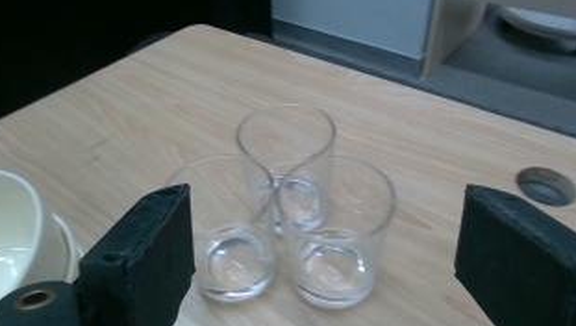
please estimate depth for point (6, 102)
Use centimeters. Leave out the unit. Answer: 128.8
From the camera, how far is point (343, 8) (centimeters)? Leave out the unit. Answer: 164.6
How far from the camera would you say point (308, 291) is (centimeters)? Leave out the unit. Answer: 27.2
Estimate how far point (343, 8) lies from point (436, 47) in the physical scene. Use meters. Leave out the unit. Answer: 0.398
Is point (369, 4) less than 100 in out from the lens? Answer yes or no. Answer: yes
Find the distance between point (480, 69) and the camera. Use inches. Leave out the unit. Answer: 63.1
